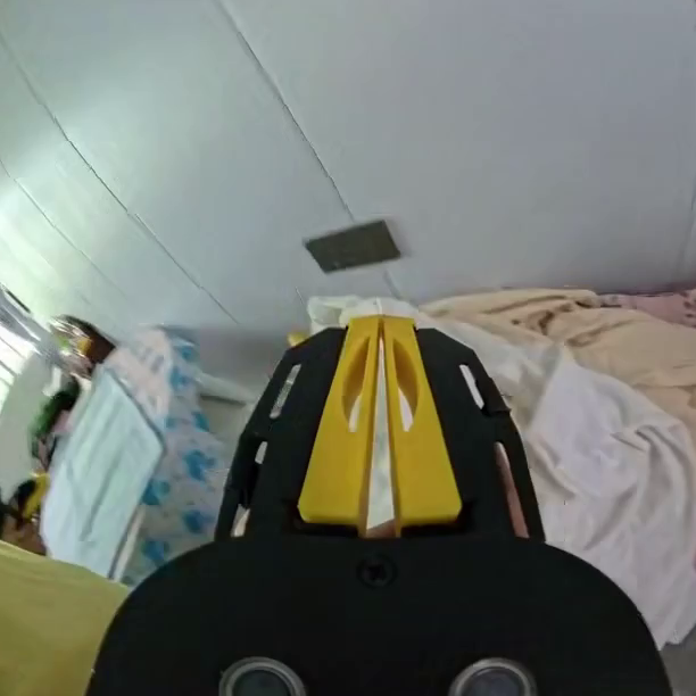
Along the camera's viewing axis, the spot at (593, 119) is 26 cm out.
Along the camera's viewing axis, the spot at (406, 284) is 64 cm out.
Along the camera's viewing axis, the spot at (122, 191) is 56 cm out.
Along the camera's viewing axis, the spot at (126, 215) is 62 cm out.
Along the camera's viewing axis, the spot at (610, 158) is 29 cm out.
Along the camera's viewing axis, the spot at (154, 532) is 63 cm out.
